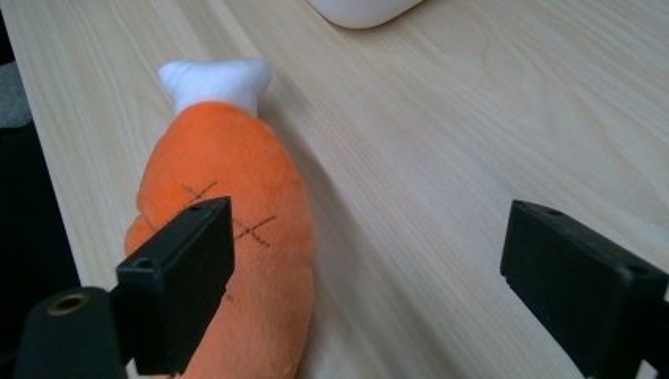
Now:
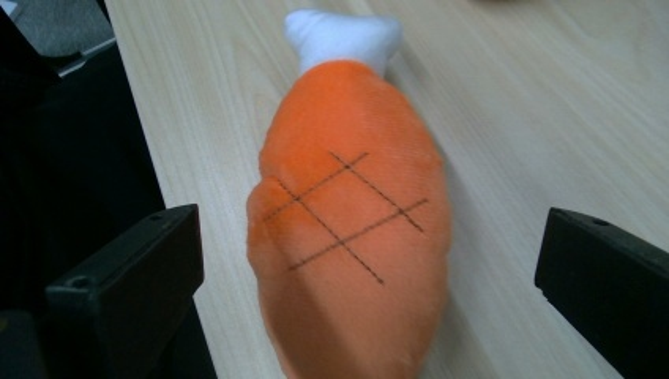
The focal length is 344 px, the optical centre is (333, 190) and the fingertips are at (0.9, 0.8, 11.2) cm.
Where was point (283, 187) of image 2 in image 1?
[147, 222]
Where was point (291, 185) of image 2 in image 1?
[151, 220]
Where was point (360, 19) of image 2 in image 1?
[224, 64]
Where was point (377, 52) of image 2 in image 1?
[242, 91]
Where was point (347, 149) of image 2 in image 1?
[199, 180]
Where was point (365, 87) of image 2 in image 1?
[221, 123]
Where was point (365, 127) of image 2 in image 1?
[216, 158]
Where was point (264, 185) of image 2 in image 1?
[135, 223]
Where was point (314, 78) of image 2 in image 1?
[179, 120]
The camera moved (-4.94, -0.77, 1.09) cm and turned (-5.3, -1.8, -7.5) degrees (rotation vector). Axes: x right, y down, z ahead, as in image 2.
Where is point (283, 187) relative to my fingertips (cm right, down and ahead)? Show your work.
Match in image 1: (147, 222)
Lens distortion: small
Without the rotation = (147, 222) rotated by (5.3, 1.8, 7.5) degrees = (160, 167)
Disparity in x = 160 - 283 = -123 px
Pixels from centre = 160 - 333 = -173 px
Depth = (focal length * move right - pixels from centre * move ahead) / disparity = (344 * (-4.94) - (-173) * 1.09) / (-123) = (-1699.36 - (-188.57)) / (-123) = -1510.79 / (-123) = 12.3 cm
Right of the camera = (x - centre x) * depth / focal length = (283 - 333) * 12.3 / 344 = -1.8 cm
Down from the camera = (y - centre y) * depth / focal length = (187 - 190) * 12.3 / 344 = -0.1 cm
Offset = (right, down, depth) - fingertips = (-1.8, -0.1, 12.3) - (0.9, 0.8, 11.2) = (-2.7, -0.9, 1.1) cm
Between the fingers? maybe
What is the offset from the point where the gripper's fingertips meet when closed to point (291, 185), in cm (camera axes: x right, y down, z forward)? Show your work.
Match in image 1: (151, 220)
Lens distortion: small
Without the rotation = (151, 220) rotated by (5.3, 1.8, 7.5) degrees = (164, 165)
Disparity in x = 164 - 291 = -127 px
Pixels from centre = 164 - 333 = -169 px
Depth = (focal length * move right - pixels from centre * move ahead) / disparity = (344 * (-4.94) - (-169) * 1.09) / (-127) = (-1699.36 - (-184.21)) / (-127) = -1515.15 / (-127) = 11.9 cm
Right of the camera = (x - centre x) * depth / focal length = (291 - 333) * 11.9 / 344 = -1.5 cm
Down from the camera = (y - centre y) * depth / focal length = (185 - 190) * 11.9 / 344 = -0.2 cm
Offset = (right, down, depth) - fingertips = (-1.5, -0.2, 11.9) - (0.9, 0.8, 11.2) = (-2.4, -1.0, 0.7) cm
Between the fingers? maybe
